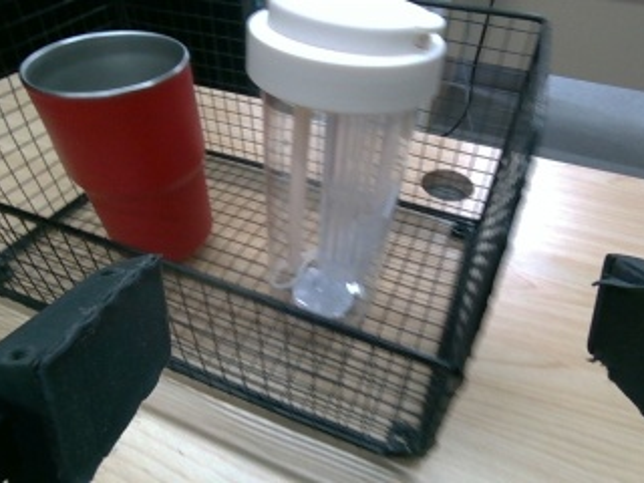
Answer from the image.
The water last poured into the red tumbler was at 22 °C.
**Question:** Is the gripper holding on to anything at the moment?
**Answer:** No, its dark jaws are open and there is nothing between them that they are gripping.

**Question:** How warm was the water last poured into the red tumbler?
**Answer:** It was at 22 °C.

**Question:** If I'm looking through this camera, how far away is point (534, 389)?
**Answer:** 0.255 m

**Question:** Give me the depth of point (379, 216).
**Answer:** 0.213 m

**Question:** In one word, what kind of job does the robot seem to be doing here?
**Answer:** Picking

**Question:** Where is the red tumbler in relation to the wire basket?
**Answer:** The red tumbler is standing inside the black wire basket.

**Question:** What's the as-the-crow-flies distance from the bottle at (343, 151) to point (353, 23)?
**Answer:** 0.049 m

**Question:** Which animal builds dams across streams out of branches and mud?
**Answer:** The beaver

